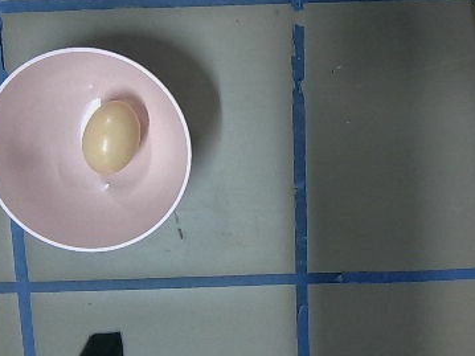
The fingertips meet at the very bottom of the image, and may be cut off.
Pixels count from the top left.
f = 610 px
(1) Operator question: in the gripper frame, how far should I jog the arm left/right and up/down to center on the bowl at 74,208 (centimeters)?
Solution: 15.2 cm to the left; 3.7 cm down.
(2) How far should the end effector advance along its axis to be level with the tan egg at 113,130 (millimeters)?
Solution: 288 mm.
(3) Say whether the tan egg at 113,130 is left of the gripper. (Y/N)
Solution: Y.
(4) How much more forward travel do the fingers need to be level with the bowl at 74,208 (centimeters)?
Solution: 30.0 cm.
